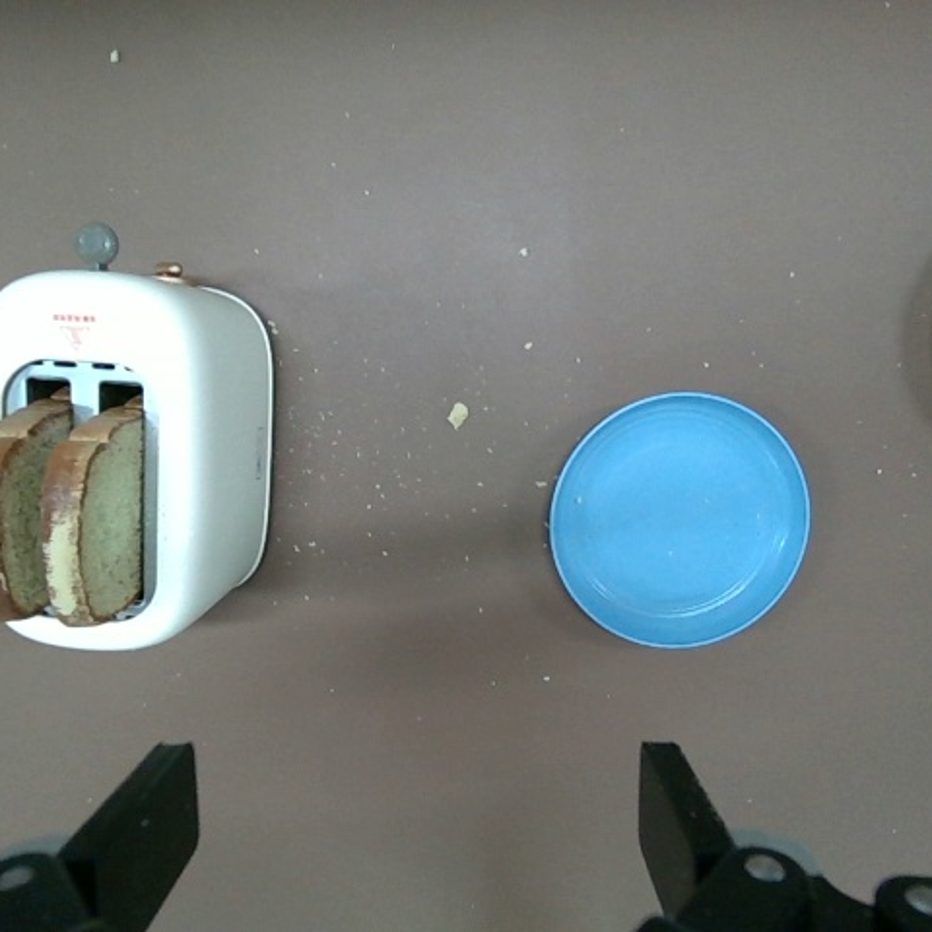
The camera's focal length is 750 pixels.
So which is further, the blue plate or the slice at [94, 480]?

The blue plate.

